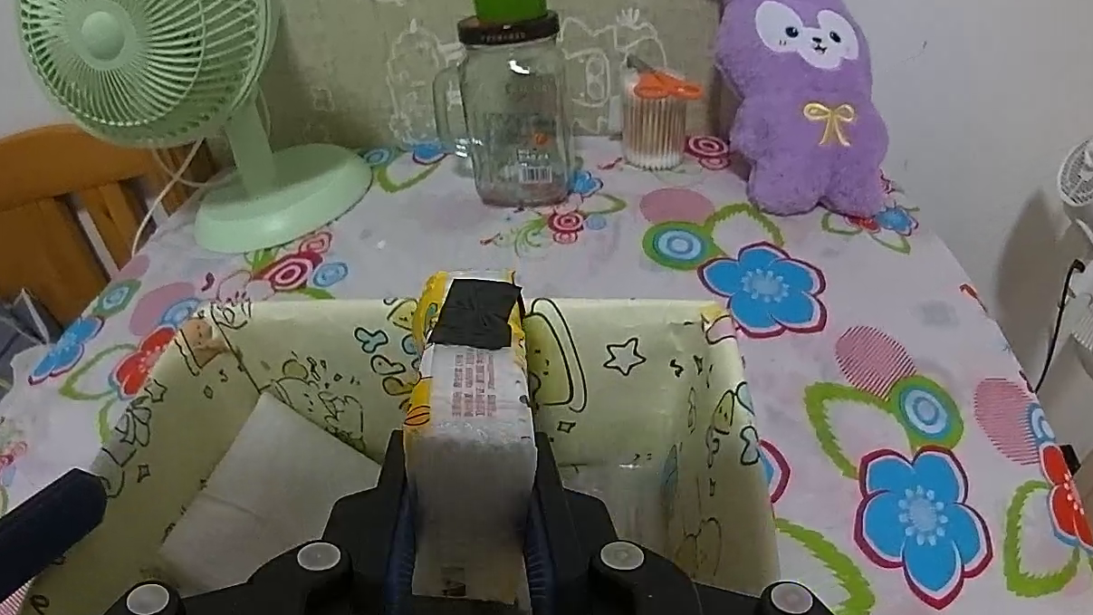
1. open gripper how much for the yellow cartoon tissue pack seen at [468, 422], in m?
Around 0.022 m, I'd say.
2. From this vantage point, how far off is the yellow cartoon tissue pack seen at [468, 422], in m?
Its depth is about 0.094 m.
